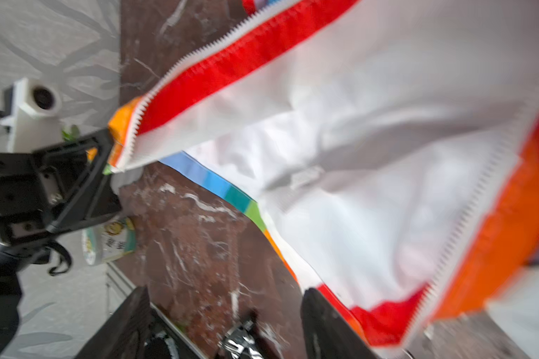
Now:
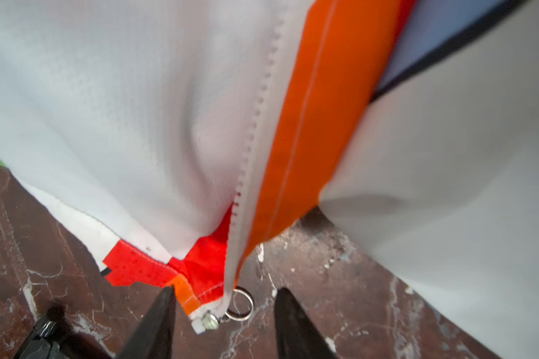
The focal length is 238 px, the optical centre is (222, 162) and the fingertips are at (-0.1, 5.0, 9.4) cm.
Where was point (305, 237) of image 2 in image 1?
[471, 332]
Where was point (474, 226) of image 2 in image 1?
out of view
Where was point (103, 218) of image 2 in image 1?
[316, 267]
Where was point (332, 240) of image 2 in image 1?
[498, 341]
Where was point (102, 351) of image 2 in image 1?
[278, 357]
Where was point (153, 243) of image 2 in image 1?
[344, 292]
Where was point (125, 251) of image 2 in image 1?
[324, 291]
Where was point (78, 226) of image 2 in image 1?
[296, 267]
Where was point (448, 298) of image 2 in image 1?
out of view
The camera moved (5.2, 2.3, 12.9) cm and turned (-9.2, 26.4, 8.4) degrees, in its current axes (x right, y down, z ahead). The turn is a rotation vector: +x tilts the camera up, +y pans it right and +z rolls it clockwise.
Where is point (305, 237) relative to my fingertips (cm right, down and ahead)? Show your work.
In image 1: (471, 332)
Lens distortion: small, but non-square pixels can throw off triangulation
Depth by eye ≈ 12.4 cm
Right of the camera ≈ 4.4 cm
Down from the camera ≈ 3.7 cm
From the fingertips = (right, down, depth) − fingertips = (4.4, 3.7, 12.4) − (-0.1, 5.0, 9.4) = (4.5, -1.3, 3.0) cm
Would closing now pinch that exact spot? no
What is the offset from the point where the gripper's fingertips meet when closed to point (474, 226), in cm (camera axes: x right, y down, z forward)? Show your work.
In image 1: out of view, so can't triangulate
Depth by eye ≈ 8.4 cm
Right of the camera ≈ 8.9 cm
Down from the camera ≈ 2.1 cm
From the fingertips = (right, down, depth) − fingertips = (8.9, 2.1, 8.4) − (-0.1, 5.0, 9.4) = (9.0, -2.9, -1.0) cm
Would closing now pinch that exact spot? no
